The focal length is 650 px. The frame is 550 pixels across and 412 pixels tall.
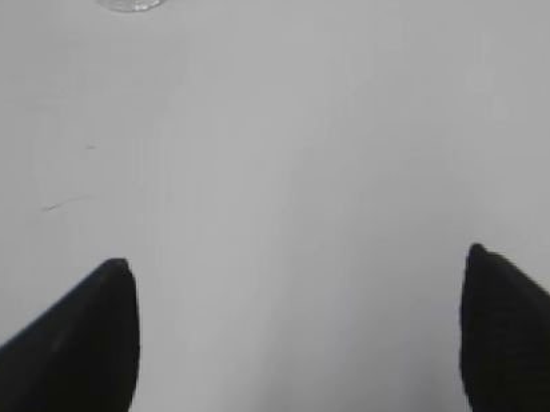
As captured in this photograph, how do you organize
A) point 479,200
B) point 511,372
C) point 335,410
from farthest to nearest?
point 479,200, point 335,410, point 511,372

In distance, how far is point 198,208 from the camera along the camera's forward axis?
0.371m

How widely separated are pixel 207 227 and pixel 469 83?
19.2 centimetres

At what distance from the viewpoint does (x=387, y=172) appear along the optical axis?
378mm

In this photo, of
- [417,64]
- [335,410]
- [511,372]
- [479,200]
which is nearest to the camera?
[511,372]

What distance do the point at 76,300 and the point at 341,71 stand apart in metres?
0.344

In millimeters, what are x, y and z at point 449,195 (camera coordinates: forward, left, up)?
(368, -99, 6)

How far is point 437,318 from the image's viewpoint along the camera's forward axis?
0.331 meters

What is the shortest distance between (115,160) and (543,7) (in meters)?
0.310

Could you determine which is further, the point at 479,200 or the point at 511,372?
the point at 479,200

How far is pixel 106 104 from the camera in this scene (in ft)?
1.363

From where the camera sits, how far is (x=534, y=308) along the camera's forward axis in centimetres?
9.5

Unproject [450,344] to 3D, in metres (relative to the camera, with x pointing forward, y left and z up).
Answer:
(0.323, -0.086, -0.068)

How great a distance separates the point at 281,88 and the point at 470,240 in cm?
15.3

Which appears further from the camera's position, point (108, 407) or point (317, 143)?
point (317, 143)

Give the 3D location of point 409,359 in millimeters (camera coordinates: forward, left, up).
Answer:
(321, -65, -74)

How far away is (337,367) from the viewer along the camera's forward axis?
32.1 cm

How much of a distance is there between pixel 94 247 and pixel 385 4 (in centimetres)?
25.9

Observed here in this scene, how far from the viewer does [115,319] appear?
0.107m

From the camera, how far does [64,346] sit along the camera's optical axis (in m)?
0.091

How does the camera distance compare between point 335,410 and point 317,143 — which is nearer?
point 335,410

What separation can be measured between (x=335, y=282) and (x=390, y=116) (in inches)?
4.63

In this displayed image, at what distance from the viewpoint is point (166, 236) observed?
36.2 centimetres
